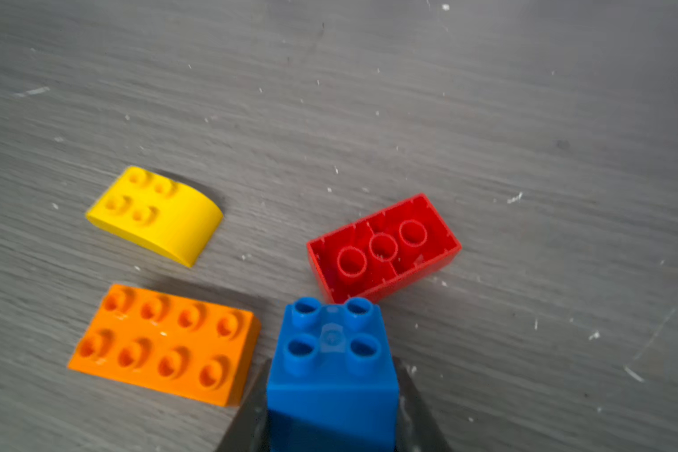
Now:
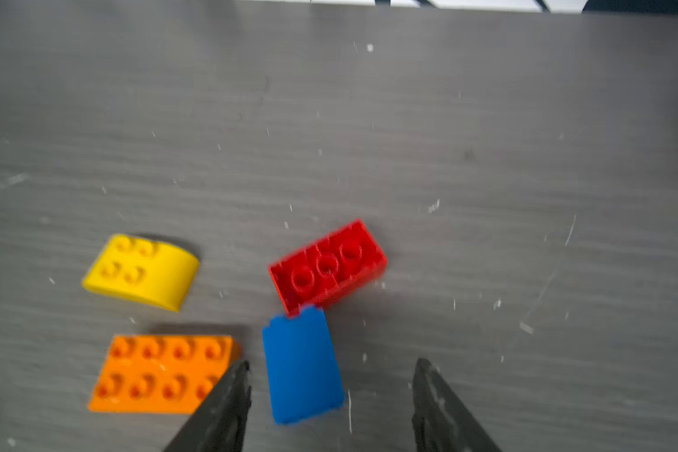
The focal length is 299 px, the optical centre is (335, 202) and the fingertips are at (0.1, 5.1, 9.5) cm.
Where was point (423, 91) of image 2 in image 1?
[509, 61]
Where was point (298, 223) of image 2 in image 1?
[344, 190]
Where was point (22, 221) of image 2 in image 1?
[35, 136]
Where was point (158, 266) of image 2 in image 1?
[174, 208]
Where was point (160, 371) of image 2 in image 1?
[159, 338]
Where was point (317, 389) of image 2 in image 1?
[366, 411]
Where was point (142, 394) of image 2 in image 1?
[134, 361]
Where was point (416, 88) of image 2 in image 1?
[500, 56]
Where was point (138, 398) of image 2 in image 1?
[128, 365]
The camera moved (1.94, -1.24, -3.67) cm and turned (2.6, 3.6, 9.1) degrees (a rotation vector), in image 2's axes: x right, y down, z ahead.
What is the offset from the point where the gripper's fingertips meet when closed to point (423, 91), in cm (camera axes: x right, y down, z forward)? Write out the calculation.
Match in image 1: (509, 61)
Lens distortion: small
Corrected for the turn = (509, 61) rotated by (-2.6, -3.6, -9.1) degrees = (460, 58)
Disparity in x = 460 - 423 = 37 px
Pixels from centre = 460 - 335 = 125 px
Depth = (focal length * move right - pixels from centre * move ahead) / disparity = (299 * 1.94 - 125 * (-3.67)) / 37 = (580.06 - (-458.75)) / 37 = 1038.81 / 37 = 28.1 cm
Right of the camera ~ 8.4 cm
Down from the camera ~ -9.7 cm
Offset = (right, down, depth) - fingertips = (8.4, -9.7, 28.1) - (0.1, 5.1, 9.5) = (8.3, -14.8, 18.6) cm
If I closed now, would that point be between the fingertips? no
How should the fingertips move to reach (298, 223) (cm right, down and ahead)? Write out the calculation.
Match in image 1: (344, 190)
Lens distortion: small
Corrected for the turn = (344, 190) rotated by (-2.6, -3.6, -9.1) degrees = (324, 204)
Disparity in x = 324 - 298 = 26 px
Pixels from centre = 324 - 335 = -11 px
Depth = (focal length * move right - pixels from centre * move ahead) / disparity = (299 * 1.94 - (-11) * (-3.67)) / 26 = (580.06 - 40.37) / 26 = 539.69 / 26 = 20.8 cm
Right of the camera = (x - centre x) * depth / focal length = (298 - 335) * 20.8 / 299 = -2.6 cm
Down from the camera = (y - centre y) * depth / focal length = (223 - 202) * 20.8 / 299 = 1.5 cm
Offset = (right, down, depth) - fingertips = (-2.6, 1.5, 20.8) - (0.1, 5.1, 9.5) = (-2.7, -3.6, 11.3) cm
If I closed now, would that point be between the fingertips? no
